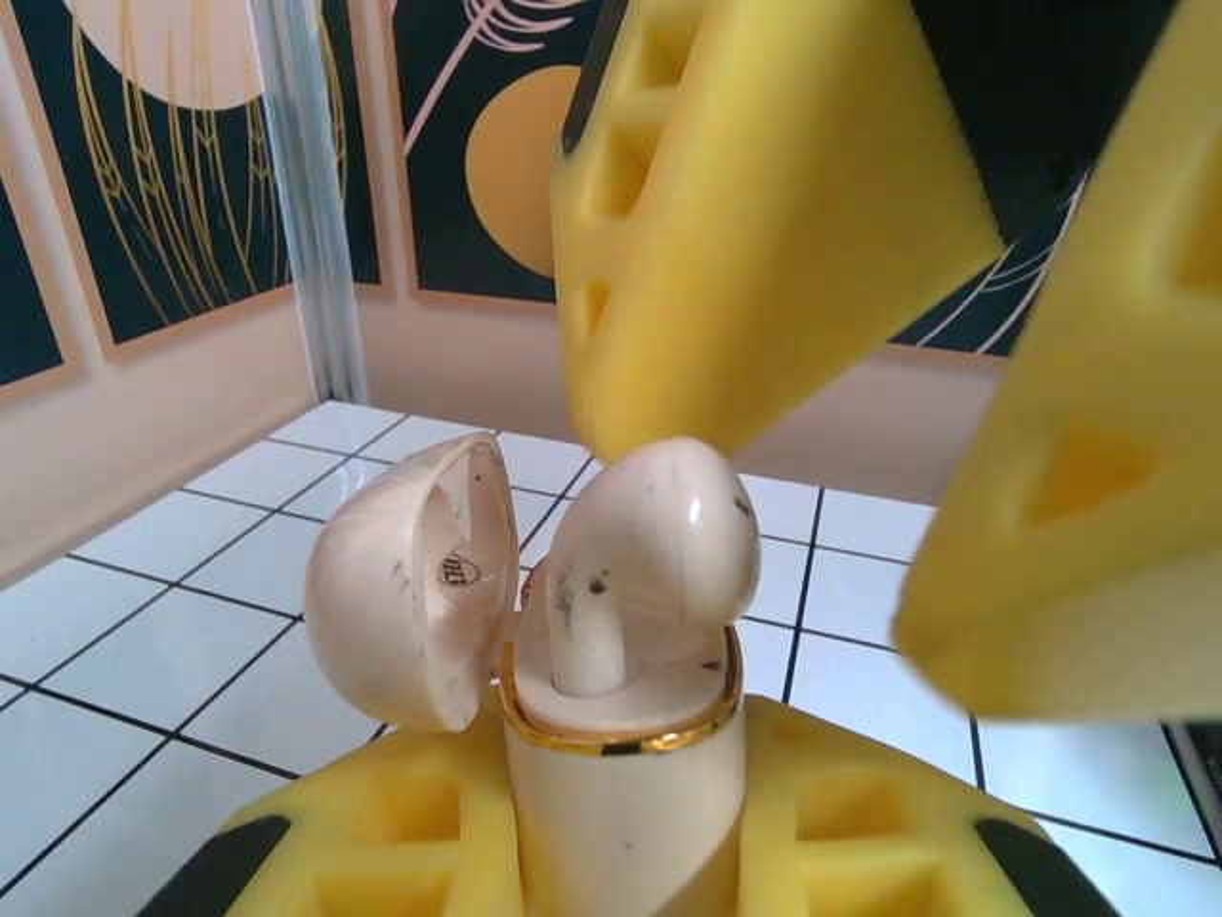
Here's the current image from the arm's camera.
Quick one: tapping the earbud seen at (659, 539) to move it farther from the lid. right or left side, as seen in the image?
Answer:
Left.
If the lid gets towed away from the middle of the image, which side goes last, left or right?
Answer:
Right.
